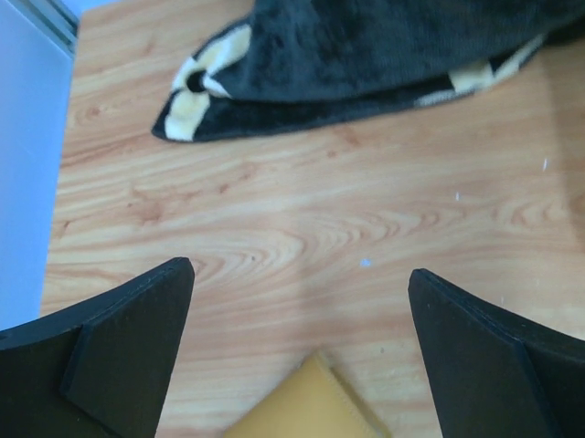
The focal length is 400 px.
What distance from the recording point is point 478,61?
29.8cm

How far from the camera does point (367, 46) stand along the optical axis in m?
0.267

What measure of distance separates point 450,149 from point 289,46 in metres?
0.143

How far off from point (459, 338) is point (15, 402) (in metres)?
0.097

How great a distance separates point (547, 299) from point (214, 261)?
237 millimetres

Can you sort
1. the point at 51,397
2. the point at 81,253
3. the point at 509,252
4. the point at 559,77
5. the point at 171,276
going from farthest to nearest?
the point at 81,253, the point at 559,77, the point at 509,252, the point at 171,276, the point at 51,397

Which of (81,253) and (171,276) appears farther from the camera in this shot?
(81,253)

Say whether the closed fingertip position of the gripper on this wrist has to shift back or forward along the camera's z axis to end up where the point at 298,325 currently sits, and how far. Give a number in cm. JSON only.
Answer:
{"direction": "forward", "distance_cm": 13.5}

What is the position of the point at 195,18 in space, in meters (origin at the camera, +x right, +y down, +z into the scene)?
(-0.102, -0.209, 0.412)

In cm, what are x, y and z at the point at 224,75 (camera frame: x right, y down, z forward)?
(-5.9, -12.5, 34.3)

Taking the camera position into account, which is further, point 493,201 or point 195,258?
point 195,258

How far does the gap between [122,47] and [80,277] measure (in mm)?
251

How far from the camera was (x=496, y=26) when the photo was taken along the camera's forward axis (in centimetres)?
24.7

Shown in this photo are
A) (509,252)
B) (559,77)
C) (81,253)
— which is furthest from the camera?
(81,253)

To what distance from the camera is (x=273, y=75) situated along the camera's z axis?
309mm

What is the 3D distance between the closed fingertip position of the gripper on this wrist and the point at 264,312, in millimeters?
154

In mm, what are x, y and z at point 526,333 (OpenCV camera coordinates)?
(50, 24, 83)

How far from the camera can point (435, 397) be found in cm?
12.0

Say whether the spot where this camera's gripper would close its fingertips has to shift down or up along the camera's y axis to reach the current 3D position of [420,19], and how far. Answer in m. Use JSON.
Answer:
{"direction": "up", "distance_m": 0.144}

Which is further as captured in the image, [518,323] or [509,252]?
[509,252]

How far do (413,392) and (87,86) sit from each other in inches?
16.79

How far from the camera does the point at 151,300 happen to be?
12.1cm

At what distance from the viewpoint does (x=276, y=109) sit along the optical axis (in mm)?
334

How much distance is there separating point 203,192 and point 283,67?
0.404 feet

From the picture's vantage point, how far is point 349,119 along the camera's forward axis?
324 millimetres

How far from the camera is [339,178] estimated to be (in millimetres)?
314

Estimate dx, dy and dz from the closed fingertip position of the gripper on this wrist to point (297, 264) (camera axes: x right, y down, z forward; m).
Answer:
(0.003, 0.014, 0.150)
